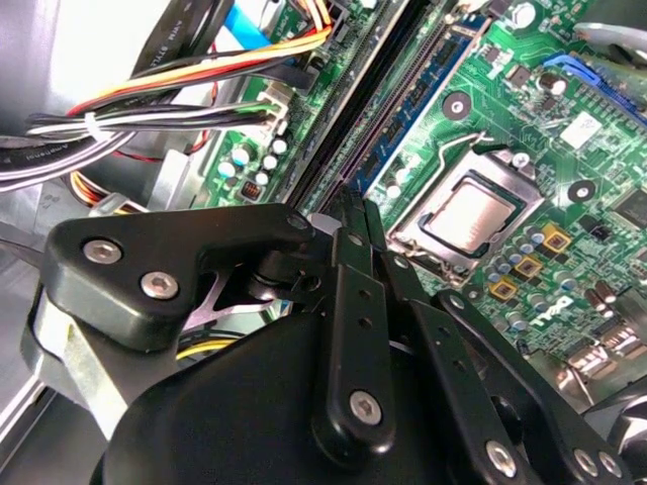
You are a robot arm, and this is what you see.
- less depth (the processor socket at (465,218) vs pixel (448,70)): pixel (448,70)
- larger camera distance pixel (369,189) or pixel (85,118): pixel (369,189)
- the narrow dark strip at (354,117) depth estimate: 17.1 cm
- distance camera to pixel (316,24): 12.7 cm
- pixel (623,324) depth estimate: 22.2 cm
